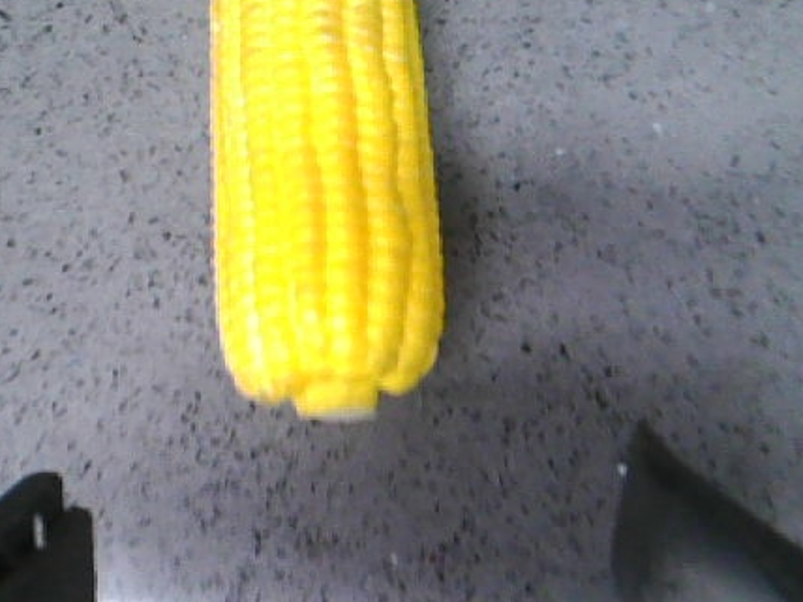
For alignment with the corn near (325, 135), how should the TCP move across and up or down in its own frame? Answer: Left by 0.2in / up by 1.2in.
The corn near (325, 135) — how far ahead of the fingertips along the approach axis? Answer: About 3.8in.
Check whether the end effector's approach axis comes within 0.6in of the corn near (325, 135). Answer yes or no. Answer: No.
